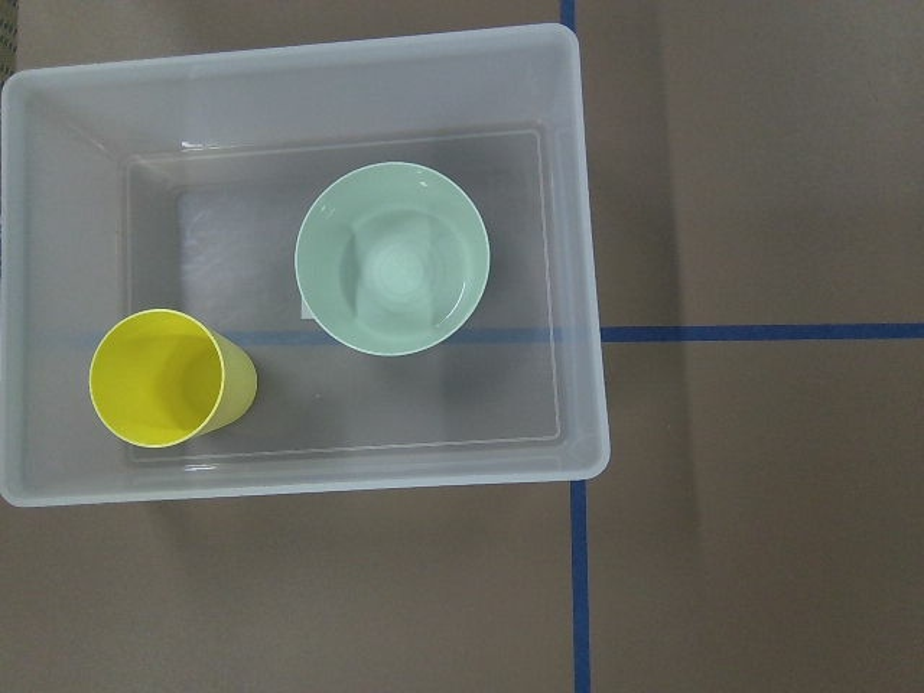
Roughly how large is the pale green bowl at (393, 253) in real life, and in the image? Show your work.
Actual span ≈ 11.9 cm
Opposite edges: (295, 258), (488, 258)
Apparent span = 488 - 295 = 193 px
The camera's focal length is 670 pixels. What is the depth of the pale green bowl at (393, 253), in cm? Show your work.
Distance from the camera = focal length × actual span / apparent span = 670 × 11.9 / 193 = 41.3 cm
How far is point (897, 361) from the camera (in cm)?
43.1
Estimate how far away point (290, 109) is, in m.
0.430
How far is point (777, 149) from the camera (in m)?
0.448
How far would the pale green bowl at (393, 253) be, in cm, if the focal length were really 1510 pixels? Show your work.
Distance from the camera = focal length × actual span / apparent span = 1510 × 11.9 / 193 = 93.1 cm
